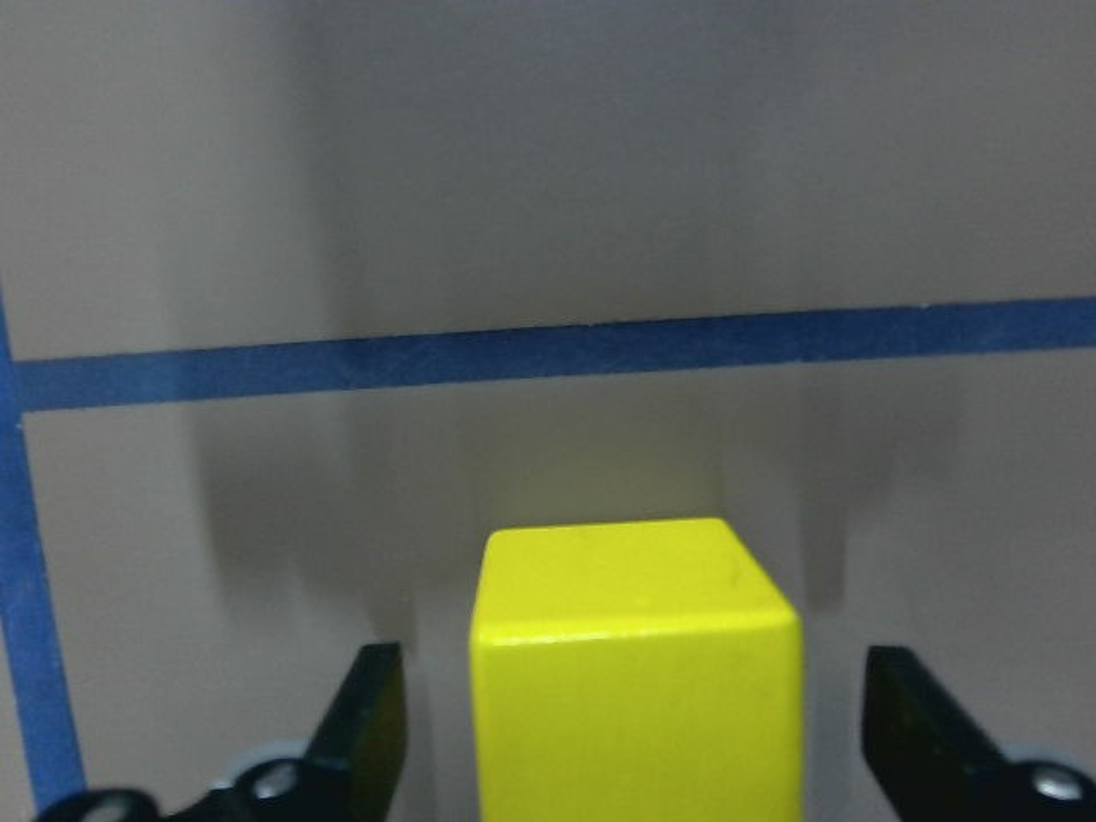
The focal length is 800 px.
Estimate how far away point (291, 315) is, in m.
0.164
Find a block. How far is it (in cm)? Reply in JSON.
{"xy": [637, 646], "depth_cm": 12.2}
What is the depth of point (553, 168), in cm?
15.9
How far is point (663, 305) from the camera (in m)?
0.165
